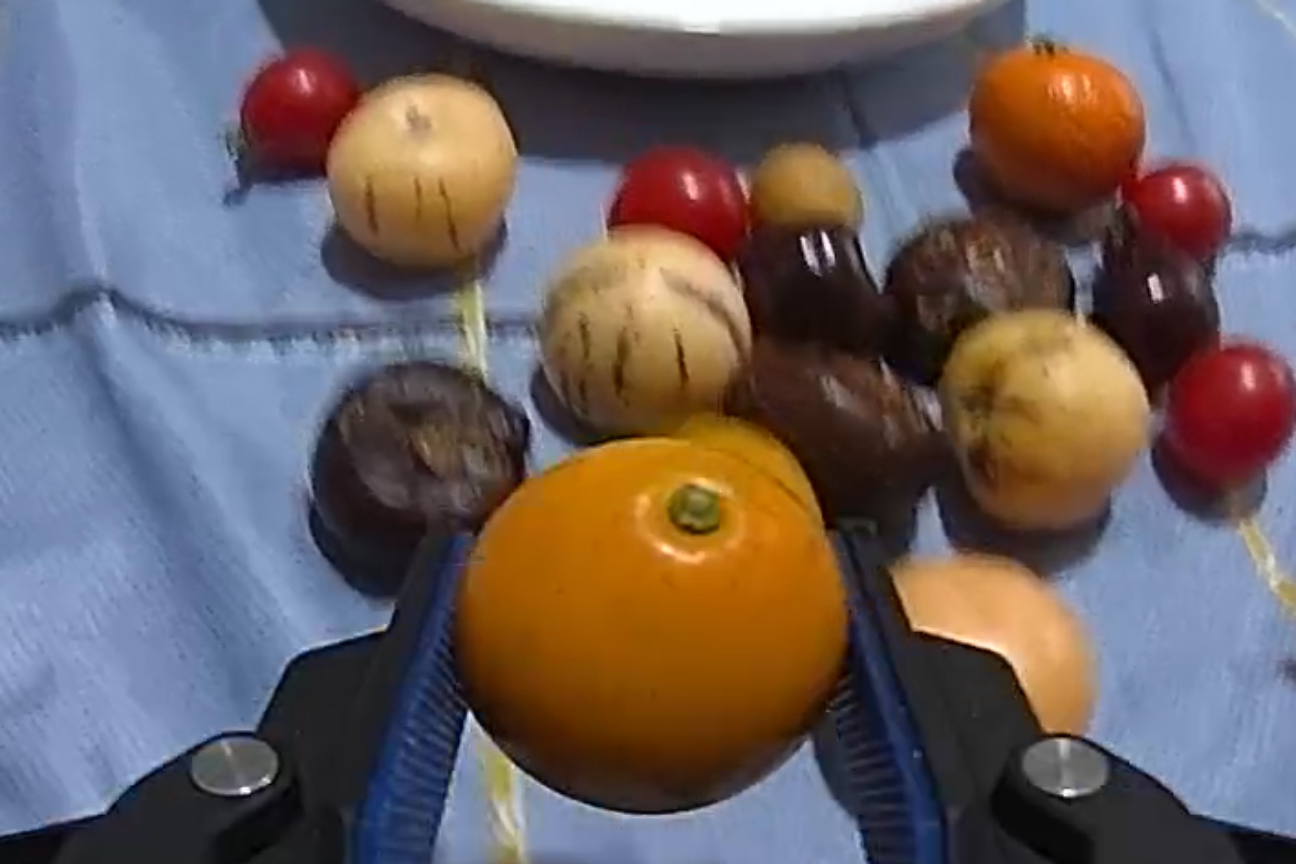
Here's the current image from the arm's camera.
Query: The orange at column 656, row 595 width?
Result: Around 3.5 cm across.
Query: Who's closer to the camera, the red tomato at column 685, row 191 or the orange at column 656, row 595?
Result: The orange is closer.
